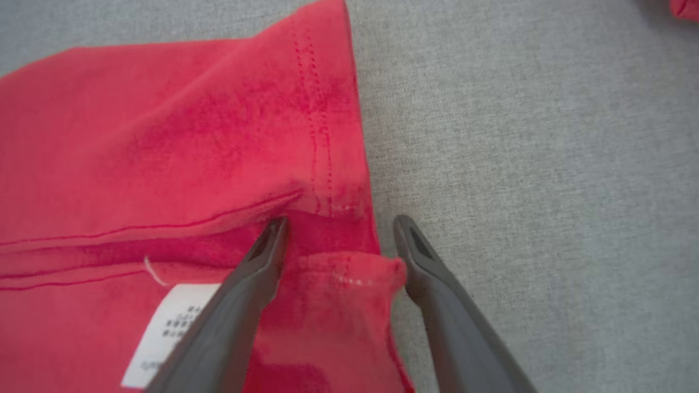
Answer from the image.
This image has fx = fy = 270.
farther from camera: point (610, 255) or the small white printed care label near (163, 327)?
Point (610, 255) lies farther out.
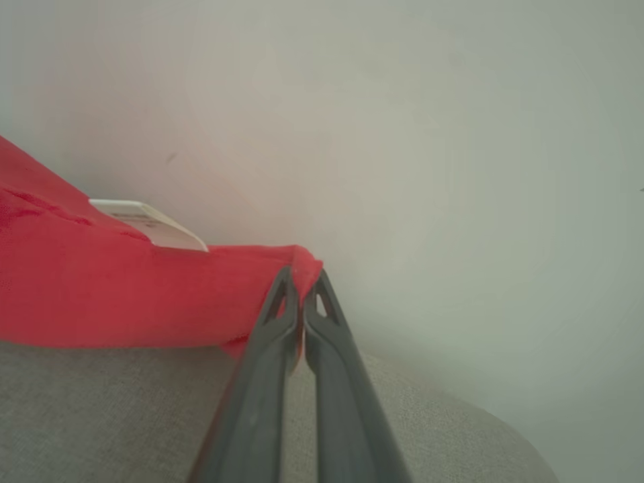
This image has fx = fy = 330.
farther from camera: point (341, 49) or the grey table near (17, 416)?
Point (341, 49) lies farther out.
